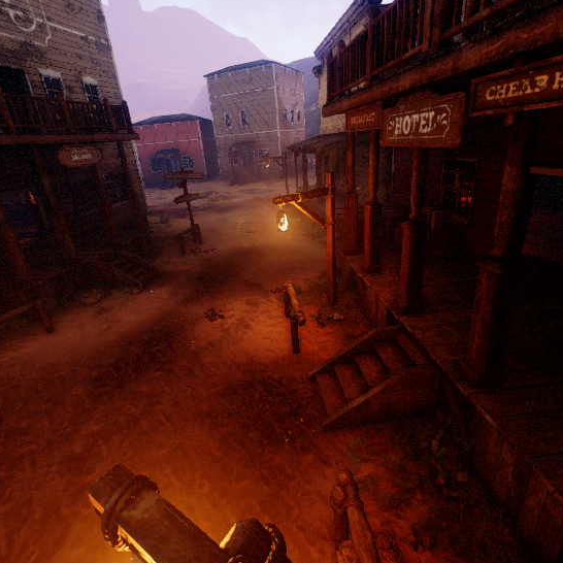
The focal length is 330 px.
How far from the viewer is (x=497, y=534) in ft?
12.1

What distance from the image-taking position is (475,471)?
434 cm

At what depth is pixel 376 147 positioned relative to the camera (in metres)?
6.92

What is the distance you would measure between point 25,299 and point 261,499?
8.79m

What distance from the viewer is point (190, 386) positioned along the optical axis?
20.6ft

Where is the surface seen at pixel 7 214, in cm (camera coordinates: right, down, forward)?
(-1753, -427, 2080)

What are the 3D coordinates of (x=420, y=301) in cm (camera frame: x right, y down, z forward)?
(255, 36, 612)

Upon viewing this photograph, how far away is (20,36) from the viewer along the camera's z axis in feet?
37.0

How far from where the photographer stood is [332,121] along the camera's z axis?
18821 millimetres

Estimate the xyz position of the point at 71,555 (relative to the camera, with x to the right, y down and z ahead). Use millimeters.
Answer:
(-2378, 3096, 3788)

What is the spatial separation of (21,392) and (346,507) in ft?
21.7

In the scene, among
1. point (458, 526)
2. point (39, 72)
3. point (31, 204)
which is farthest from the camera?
point (31, 204)

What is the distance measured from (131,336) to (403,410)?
635 centimetres

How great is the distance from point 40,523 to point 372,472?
4.22m

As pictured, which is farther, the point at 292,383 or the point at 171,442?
the point at 292,383

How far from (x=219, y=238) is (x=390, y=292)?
1055 centimetres

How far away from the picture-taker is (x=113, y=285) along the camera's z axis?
36.7 ft

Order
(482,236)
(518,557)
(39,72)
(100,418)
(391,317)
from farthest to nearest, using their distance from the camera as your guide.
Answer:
(39,72) → (482,236) → (391,317) → (100,418) → (518,557)

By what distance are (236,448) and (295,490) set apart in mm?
1082

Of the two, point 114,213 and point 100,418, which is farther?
point 114,213

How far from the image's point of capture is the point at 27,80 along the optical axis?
1148 centimetres

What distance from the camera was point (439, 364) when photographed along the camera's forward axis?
483 cm

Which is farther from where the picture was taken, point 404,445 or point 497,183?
point 497,183
